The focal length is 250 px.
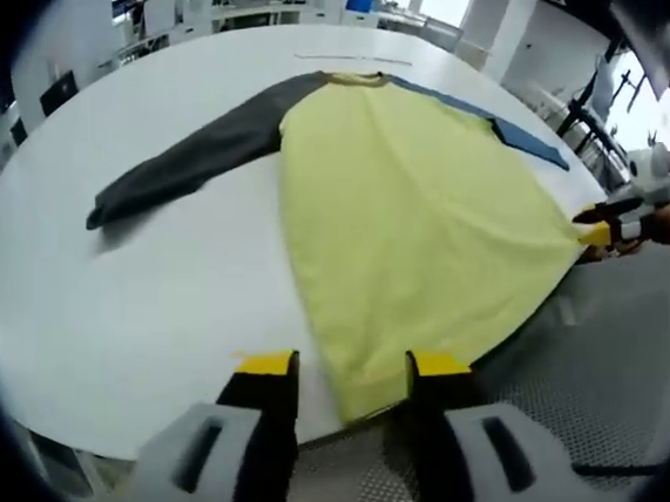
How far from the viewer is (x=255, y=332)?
0.144 metres

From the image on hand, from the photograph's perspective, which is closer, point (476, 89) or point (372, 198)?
point (372, 198)

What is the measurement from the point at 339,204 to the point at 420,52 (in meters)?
0.837

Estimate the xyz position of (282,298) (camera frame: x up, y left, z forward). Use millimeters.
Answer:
(-31, 35, 158)

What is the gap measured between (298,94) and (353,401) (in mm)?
354

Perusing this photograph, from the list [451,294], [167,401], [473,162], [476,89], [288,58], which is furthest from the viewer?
[476,89]

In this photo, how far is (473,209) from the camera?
22.0cm

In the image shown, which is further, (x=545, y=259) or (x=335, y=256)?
(x=545, y=259)

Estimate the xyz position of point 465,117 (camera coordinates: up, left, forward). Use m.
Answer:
(0.221, -0.212, 0.324)

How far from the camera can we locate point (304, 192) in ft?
0.662

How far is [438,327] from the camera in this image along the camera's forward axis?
156 mm

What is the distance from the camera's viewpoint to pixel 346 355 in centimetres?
14.2

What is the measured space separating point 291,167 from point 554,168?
51.0cm

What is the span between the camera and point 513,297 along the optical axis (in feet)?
0.573

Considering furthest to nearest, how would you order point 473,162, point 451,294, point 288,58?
point 288,58 > point 473,162 > point 451,294

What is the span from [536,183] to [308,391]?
0.407 m

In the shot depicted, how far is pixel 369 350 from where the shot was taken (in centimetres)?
14.5

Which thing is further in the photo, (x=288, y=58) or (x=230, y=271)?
(x=288, y=58)

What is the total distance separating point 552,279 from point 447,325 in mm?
157

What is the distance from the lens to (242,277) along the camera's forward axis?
0.530 feet

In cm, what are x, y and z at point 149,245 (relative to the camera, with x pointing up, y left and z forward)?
(0.4, 15.4, 16.3)

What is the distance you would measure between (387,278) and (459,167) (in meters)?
0.180

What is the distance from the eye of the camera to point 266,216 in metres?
0.190
